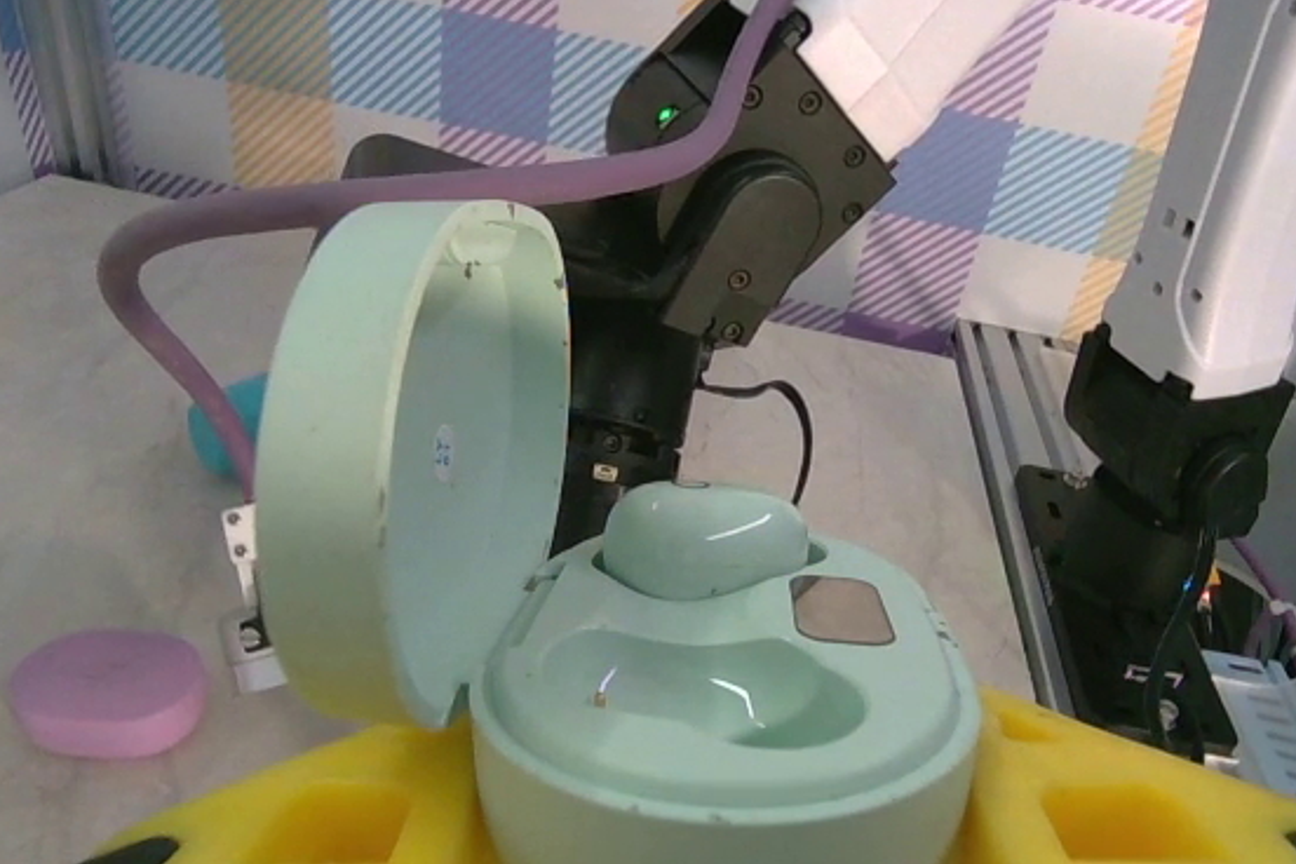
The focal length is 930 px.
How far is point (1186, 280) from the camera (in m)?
0.368
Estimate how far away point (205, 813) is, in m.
0.062
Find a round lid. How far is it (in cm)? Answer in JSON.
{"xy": [369, 606], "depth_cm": 5.4}
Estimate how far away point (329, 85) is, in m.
0.727
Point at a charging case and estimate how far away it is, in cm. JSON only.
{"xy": [724, 707], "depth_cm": 6.8}
